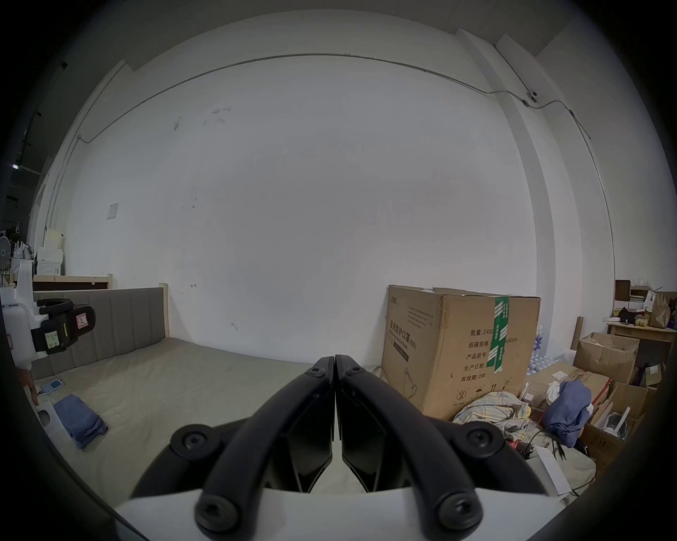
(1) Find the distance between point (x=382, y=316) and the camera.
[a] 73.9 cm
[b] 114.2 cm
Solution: [b]
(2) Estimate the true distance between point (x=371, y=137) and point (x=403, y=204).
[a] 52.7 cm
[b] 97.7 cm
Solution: [a]
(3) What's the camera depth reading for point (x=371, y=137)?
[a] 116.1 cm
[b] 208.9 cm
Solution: [a]
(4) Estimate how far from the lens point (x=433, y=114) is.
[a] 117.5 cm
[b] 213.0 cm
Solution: [a]
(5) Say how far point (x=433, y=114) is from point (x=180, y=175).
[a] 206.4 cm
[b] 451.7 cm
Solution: [a]
